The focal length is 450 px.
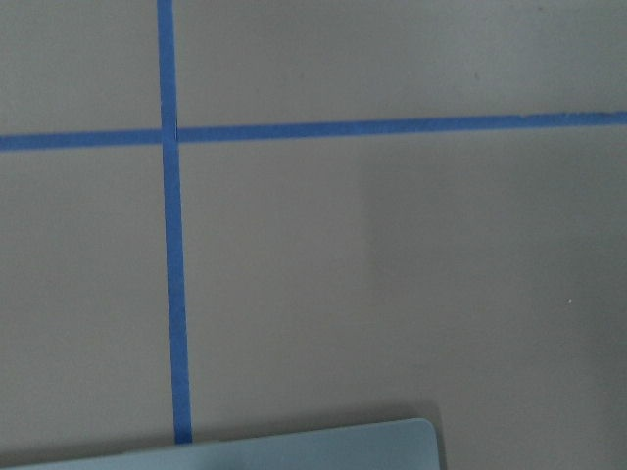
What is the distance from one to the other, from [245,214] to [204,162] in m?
0.042

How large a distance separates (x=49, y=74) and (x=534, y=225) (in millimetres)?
323

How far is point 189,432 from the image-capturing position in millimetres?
264

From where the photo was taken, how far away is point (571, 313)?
0.296 m

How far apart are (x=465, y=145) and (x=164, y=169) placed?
195 mm

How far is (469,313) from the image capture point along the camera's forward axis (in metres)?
0.289

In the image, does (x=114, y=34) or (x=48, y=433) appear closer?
(x=48, y=433)

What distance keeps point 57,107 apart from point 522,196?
30.1 centimetres

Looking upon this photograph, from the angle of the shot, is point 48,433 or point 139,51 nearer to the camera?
point 48,433

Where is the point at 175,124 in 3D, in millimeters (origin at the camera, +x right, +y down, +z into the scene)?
(-86, -70, 284)

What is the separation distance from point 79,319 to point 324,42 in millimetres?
230

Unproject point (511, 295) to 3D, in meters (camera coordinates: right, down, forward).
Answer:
(0.128, 0.038, 0.293)

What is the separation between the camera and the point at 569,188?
12.02 inches

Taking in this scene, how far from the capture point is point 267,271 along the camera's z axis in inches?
11.01

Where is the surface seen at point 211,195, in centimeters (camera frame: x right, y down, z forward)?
(-6.3, -2.6, 28.1)

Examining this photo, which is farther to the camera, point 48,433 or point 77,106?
point 77,106

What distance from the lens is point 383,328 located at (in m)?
0.282

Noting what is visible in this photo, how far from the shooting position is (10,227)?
268mm

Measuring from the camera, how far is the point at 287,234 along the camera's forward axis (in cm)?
28.3

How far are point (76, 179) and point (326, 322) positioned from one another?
0.175 m

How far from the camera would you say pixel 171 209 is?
0.278 m
